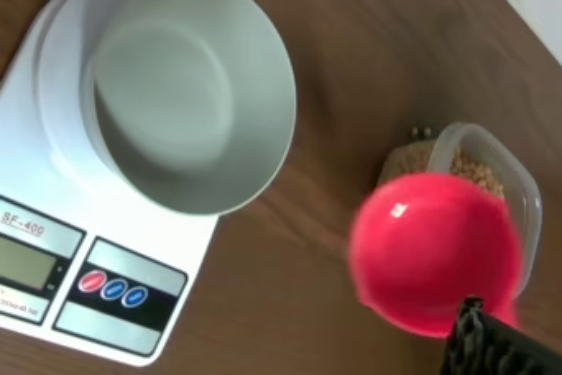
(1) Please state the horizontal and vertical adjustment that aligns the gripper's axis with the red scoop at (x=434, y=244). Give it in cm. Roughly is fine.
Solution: 10 cm right, 6 cm down
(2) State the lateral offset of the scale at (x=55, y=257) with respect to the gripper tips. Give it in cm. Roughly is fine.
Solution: 8 cm left
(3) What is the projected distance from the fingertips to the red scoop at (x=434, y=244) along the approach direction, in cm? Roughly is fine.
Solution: 11 cm
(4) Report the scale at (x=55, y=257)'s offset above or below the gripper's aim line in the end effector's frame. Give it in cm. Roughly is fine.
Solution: 10 cm down
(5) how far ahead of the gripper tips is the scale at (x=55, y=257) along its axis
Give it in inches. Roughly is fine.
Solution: 6 in
